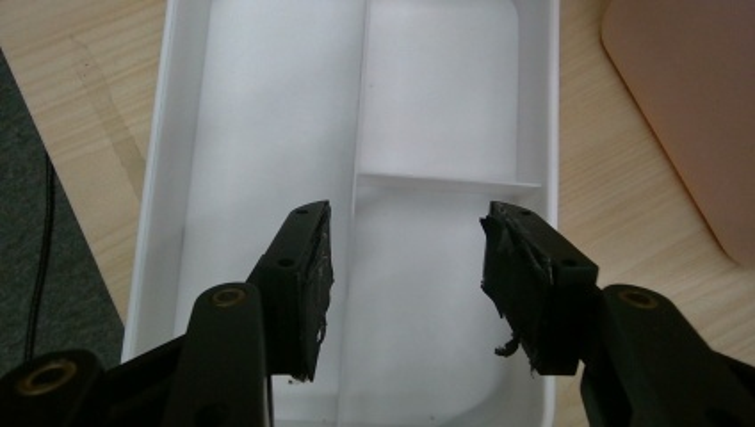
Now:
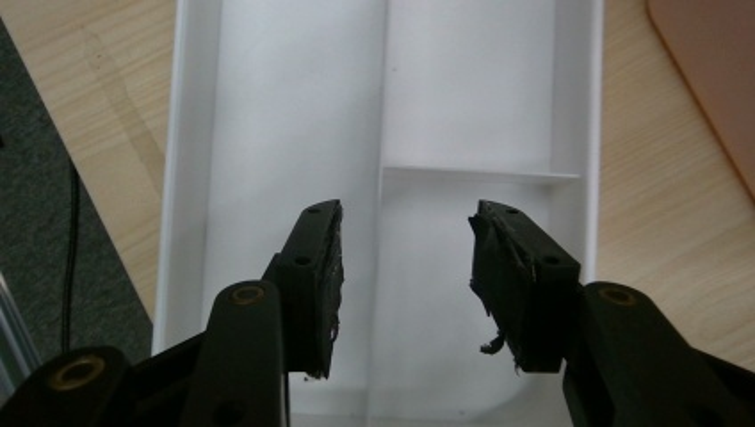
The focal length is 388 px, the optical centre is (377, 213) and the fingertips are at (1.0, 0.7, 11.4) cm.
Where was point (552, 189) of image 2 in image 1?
[518, 199]
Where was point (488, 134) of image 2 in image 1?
[458, 146]
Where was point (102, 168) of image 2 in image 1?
[82, 171]
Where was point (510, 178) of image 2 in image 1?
[478, 188]
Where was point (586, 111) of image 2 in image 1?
[546, 126]
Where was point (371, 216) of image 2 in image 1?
[346, 222]
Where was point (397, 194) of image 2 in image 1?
[371, 202]
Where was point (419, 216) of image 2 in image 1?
[393, 223]
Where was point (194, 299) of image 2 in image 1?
[169, 307]
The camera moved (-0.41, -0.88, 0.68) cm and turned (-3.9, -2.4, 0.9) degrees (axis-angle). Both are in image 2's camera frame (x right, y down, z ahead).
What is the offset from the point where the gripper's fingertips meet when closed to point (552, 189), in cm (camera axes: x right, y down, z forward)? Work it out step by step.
Same point in image 1: (518, 199)
Lens distortion: small
Without the rotation = (518, 199) rotated by (3.9, 2.4, -0.9) degrees = (537, 170)
Shift in y = 170 - 189 = -19 px
Pixels from centre = 170 - 213 = -43 px
Depth = (focal length * move down - pixels from centre * move ahead) / shift = (388 * (-0.88) - (-43) * 0.68) / (-19) = (-341.44 - (-29.24)) / (-19) = -312.2 / (-19) = 16.4 cm
Right of the camera = (x - centre x) * depth / focal length = (552 - 377) * 16.4 / 388 = 7.4 cm
Down from the camera = (y - centre y) * depth / focal length = (189 - 213) * 16.4 / 388 = -1.0 cm
From the fingertips = (right, down, depth) - fingertips = (7.4, -1.0, 16.4) - (1.0, 0.7, 11.4) = (6.4, -1.7, 5.0) cm
Is that point where the fingertips would close? no
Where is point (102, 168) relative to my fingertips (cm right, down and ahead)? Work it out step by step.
Same point in image 1: (82, 171)
Lens distortion: small
Without the rotation = (82, 171) rotated by (3.9, 2.4, -0.9) degrees = (104, 150)
Shift in y = 150 - 168 = -18 px
Pixels from centre = 150 - 213 = -63 px
Depth = (focal length * move down - pixels from centre * move ahead) / shift = (388 * (-0.88) - (-63) * 0.68) / (-18) = (-341.44 - (-42.84)) / (-18) = -298.6 / (-18) = 16.6 cm
Right of the camera ~ -11.9 cm
Down from the camera ~ -2.0 cm
From the fingertips = (right, down, depth) - fingertips = (-11.9, -2.0, 16.6) - (1.0, 0.7, 11.4) = (-12.9, -2.7, 5.2) cm
Is that point where the fingertips would close? no
